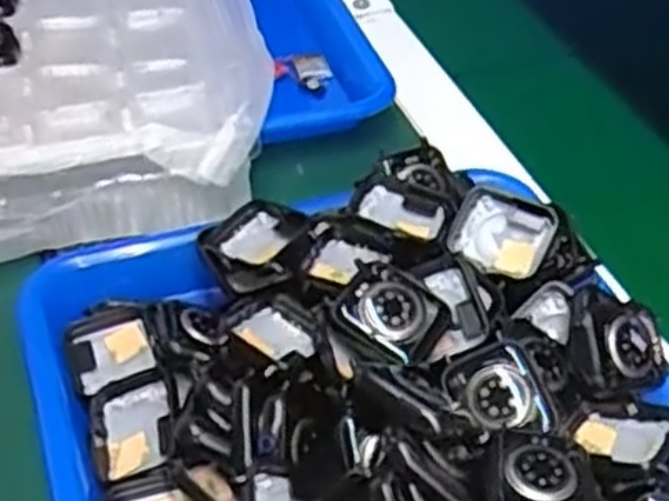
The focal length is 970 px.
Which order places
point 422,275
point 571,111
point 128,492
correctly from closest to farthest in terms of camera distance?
1. point 128,492
2. point 422,275
3. point 571,111

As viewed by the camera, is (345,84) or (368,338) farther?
(345,84)

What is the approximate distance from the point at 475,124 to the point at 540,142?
209 mm

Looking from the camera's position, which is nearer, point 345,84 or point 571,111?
point 345,84

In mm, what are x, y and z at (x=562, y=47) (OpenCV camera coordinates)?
(201, -178, 859)

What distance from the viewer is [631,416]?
37.0cm

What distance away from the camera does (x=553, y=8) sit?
823 millimetres

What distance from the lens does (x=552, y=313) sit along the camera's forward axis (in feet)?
1.322

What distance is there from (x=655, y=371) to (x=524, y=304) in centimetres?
5.9

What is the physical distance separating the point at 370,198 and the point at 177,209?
0.334 feet

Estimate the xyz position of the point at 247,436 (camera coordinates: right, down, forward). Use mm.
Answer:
(-32, 69, 355)

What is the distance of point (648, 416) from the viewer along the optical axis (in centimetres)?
36.1

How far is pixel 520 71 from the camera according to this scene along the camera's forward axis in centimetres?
86.8

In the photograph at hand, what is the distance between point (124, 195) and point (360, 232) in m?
0.123

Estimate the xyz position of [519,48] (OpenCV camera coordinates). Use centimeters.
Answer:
(16.1, -17.4, 84.7)

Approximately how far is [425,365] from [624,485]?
87 mm

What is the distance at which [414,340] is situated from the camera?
37.4 cm

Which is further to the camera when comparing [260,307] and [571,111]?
[571,111]

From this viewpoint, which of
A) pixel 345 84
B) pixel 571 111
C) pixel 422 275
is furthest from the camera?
pixel 571 111

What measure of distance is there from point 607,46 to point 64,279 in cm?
59.8

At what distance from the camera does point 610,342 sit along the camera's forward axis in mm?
374

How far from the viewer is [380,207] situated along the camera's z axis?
0.434m

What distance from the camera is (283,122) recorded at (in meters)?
0.519
